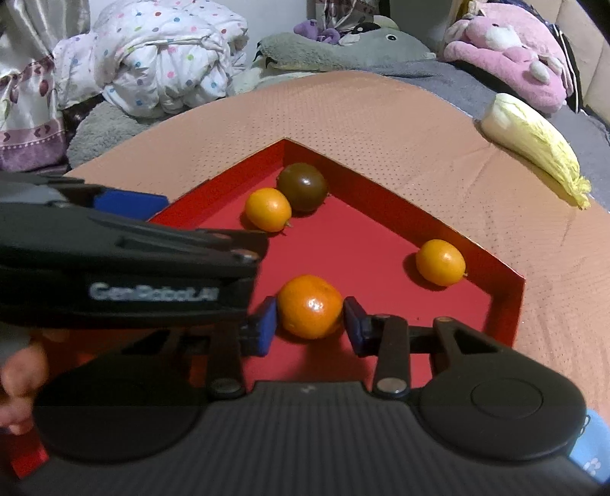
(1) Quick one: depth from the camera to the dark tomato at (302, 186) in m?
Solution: 0.208 meters
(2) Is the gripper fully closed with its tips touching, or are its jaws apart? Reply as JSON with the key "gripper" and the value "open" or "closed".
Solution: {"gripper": "open"}
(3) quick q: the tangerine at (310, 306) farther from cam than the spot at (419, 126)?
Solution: No
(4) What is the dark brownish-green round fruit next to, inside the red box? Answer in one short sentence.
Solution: It is next to a small yellow-orange fruit.
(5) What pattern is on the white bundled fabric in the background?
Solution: Colourful polka dots
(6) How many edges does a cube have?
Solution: Twelve edges
